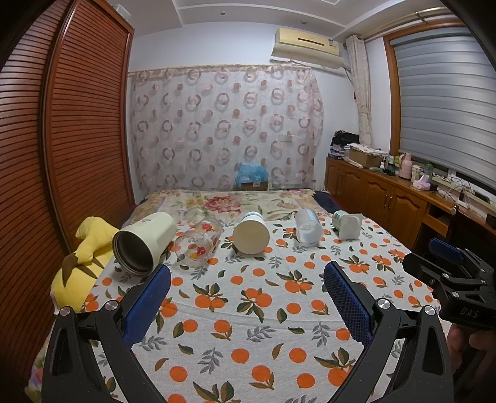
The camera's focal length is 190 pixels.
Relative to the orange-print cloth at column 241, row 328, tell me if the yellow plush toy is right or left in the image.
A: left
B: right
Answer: A
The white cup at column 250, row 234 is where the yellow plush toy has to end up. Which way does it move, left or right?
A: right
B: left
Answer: A
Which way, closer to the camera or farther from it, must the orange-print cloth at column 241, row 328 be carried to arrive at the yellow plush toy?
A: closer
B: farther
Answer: B
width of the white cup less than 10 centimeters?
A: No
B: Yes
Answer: B
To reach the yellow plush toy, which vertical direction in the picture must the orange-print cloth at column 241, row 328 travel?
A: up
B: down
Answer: A
